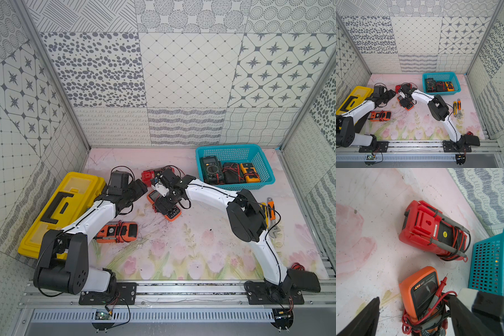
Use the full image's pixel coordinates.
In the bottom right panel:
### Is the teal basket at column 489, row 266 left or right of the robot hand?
In the photo, the teal basket at column 489, row 266 is found to the right of the gripper.

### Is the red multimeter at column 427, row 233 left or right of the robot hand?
In the photo, the red multimeter at column 427, row 233 is found to the right of the gripper.

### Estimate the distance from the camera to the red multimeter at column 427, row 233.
Looking through the camera, the red multimeter at column 427, row 233 is about 0.184 m away.

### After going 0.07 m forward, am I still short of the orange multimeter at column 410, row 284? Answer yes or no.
No.

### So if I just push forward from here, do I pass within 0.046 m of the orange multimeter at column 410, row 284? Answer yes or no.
Yes.

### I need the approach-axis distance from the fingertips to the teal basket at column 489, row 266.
The approach depth from the fingertips to the teal basket at column 489, row 266 is about 0.192 m.

